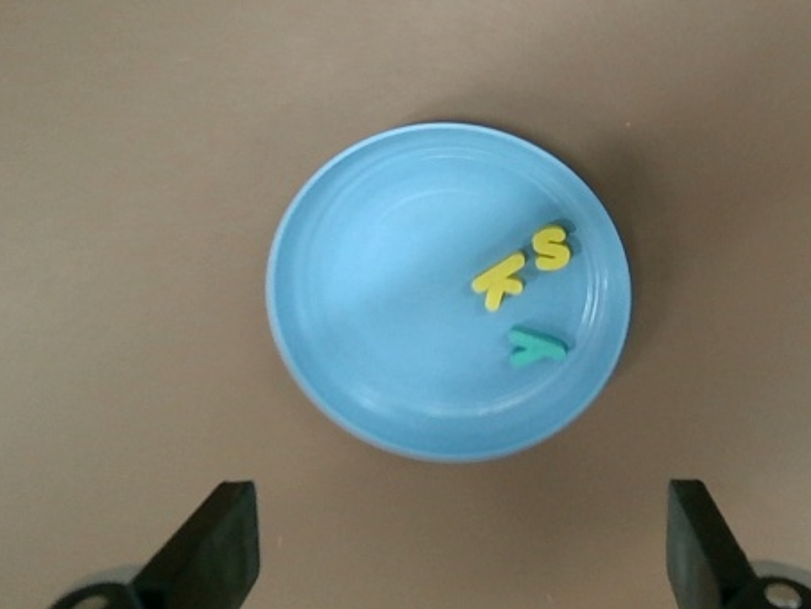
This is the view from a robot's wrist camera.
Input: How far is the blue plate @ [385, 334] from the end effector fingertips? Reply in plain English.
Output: Looks like 0.248 meters.
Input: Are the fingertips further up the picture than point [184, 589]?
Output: Yes.
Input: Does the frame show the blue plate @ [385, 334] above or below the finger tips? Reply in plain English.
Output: The blue plate @ [385, 334] appears above the finger tips in the frame.
